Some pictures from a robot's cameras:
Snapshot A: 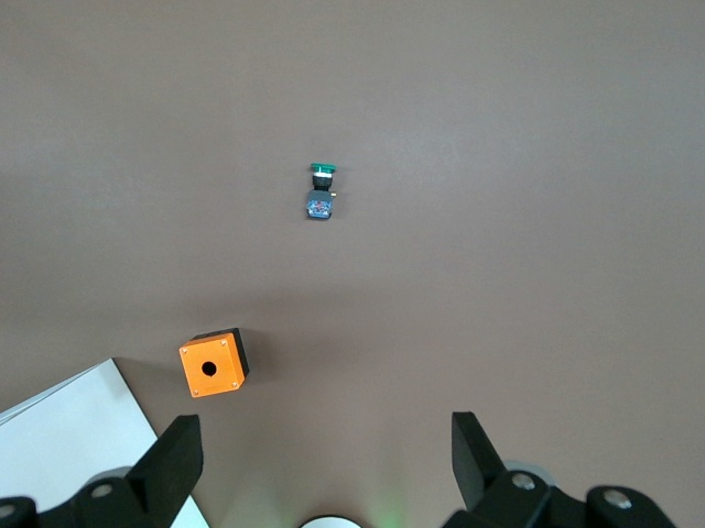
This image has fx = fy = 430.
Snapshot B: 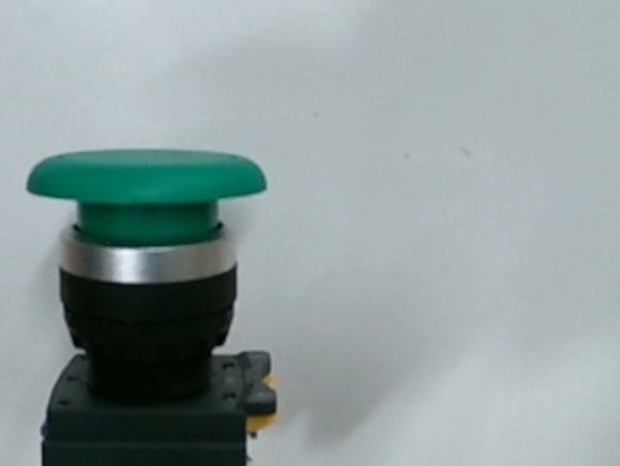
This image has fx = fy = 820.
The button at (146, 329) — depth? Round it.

5 inches.

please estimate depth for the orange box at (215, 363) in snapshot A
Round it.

24 inches.

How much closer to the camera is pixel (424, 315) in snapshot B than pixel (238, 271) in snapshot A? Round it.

18 inches.

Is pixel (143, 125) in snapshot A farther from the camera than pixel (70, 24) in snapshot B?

Yep.

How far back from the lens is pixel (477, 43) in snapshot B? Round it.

7 inches.

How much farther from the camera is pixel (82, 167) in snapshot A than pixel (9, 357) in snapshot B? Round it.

18 inches.

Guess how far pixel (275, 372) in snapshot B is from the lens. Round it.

7 inches.

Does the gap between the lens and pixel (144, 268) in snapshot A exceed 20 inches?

Yep.

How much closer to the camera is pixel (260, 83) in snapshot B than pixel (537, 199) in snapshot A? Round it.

18 inches.

